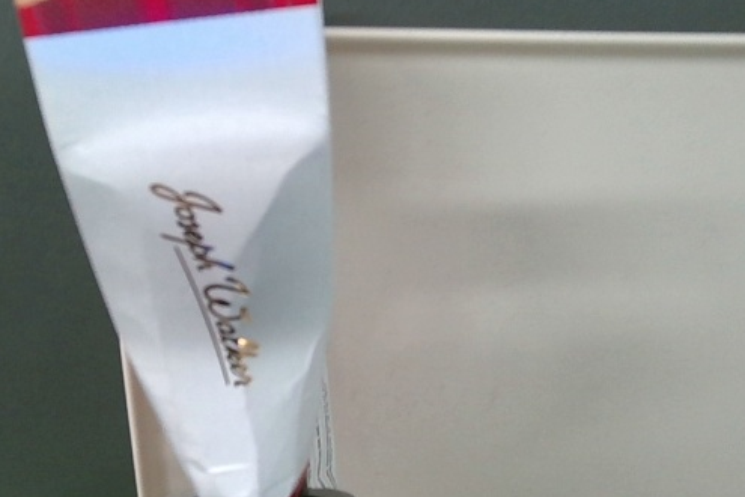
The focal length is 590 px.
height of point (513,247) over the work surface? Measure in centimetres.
0.0 cm.
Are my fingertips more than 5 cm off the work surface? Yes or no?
Yes.
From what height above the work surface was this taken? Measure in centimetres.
21.6 cm.
